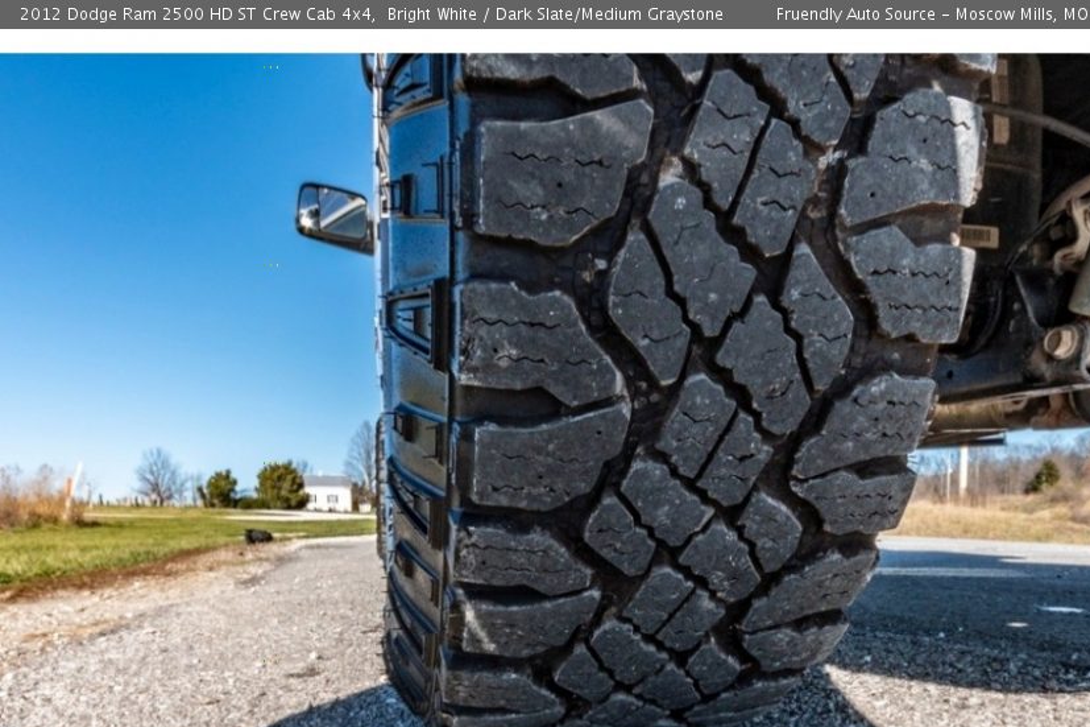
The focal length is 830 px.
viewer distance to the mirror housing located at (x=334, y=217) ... 2.40 metres
